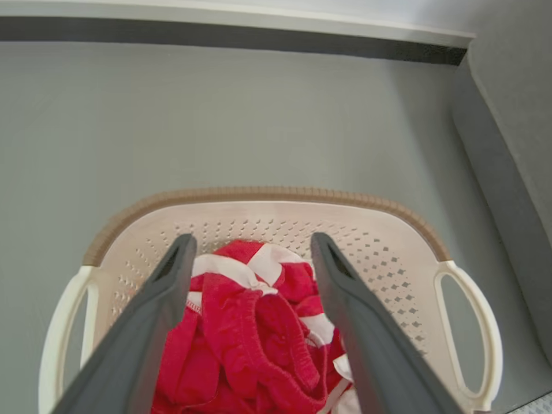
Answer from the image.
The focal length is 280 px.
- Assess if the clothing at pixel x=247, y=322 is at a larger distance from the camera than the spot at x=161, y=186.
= No
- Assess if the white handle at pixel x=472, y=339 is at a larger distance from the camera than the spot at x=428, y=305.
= Yes
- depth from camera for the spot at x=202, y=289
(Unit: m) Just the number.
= 0.251
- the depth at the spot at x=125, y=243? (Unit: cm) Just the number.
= 20.9
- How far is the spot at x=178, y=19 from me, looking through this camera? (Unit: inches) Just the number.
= 16.6
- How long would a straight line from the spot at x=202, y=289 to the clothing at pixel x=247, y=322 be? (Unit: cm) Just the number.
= 5.3
